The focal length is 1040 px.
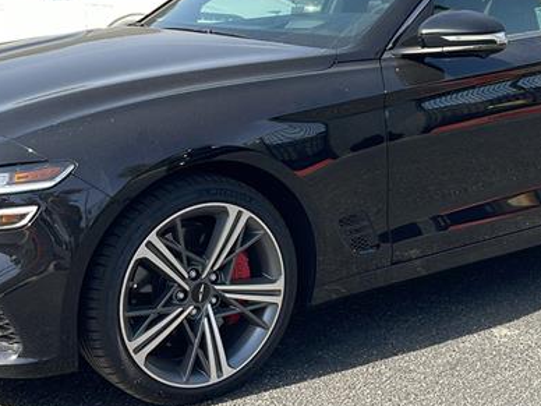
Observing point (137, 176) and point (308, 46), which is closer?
point (137, 176)

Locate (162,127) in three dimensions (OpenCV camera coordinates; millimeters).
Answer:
(-337, -236, 3255)

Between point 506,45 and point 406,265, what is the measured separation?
924 millimetres

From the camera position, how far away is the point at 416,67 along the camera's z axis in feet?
12.3

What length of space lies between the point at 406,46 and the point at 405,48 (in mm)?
11

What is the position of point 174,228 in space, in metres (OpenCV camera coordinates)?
(-0.30, 0.08, 3.32)

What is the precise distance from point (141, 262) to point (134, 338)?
24 centimetres

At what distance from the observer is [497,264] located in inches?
190

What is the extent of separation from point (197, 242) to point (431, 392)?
0.94m

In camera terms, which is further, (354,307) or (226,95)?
(354,307)

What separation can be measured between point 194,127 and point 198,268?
0.47m

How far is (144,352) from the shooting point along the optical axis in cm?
329

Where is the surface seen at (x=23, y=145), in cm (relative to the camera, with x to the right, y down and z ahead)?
(-73, -17, 310)

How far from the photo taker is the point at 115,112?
3.25m

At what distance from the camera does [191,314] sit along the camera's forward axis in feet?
11.2

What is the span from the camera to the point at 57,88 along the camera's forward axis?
3.42 meters

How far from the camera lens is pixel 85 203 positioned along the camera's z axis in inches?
122

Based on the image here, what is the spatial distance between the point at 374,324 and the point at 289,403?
79 centimetres

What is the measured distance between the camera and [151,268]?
10.9 feet

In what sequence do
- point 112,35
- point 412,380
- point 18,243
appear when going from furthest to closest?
1. point 112,35
2. point 412,380
3. point 18,243

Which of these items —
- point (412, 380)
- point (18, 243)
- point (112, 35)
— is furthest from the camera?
point (112, 35)

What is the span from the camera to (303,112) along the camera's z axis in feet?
11.5

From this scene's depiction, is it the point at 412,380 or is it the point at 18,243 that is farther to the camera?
the point at 412,380
